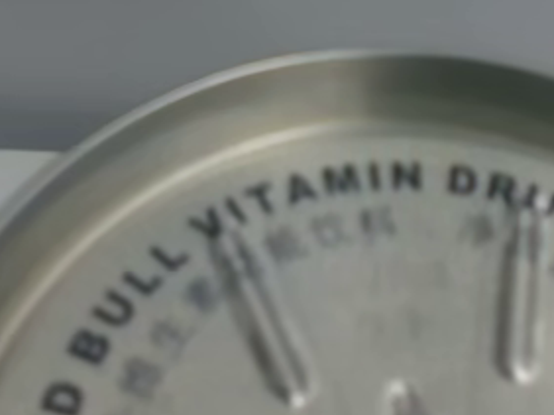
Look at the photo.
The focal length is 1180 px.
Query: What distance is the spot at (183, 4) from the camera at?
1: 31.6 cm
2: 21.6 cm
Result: 2
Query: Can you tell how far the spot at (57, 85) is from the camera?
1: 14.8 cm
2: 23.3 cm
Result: 2
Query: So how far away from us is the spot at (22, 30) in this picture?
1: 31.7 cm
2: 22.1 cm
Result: 2
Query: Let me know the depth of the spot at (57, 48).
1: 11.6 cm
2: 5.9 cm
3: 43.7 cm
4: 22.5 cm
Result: 4
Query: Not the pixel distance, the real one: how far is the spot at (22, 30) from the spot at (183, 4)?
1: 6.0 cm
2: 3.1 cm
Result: 2
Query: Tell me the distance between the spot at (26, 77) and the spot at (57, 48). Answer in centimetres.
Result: 1.1 cm
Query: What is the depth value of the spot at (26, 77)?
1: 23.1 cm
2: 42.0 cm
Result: 1
